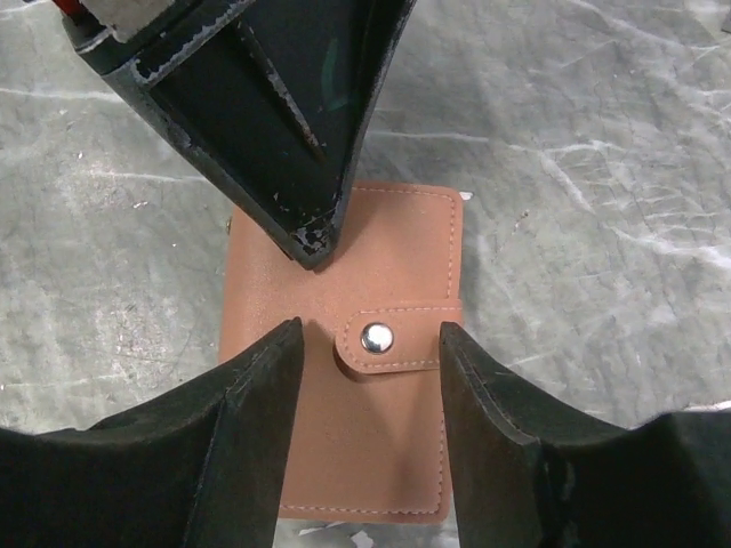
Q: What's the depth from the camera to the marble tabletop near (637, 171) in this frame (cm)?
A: Depth: 19.0 centimeters.
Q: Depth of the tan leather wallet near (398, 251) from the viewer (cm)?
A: Roughly 15.6 centimeters.
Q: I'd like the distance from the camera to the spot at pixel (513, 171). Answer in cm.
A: That's 18.9 centimeters.
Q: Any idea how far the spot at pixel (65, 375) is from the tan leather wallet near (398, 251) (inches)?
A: They're about 4.8 inches apart.
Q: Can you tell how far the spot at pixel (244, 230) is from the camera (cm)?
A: Around 15.9 centimeters.
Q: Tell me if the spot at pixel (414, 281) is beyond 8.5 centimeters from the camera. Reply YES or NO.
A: YES
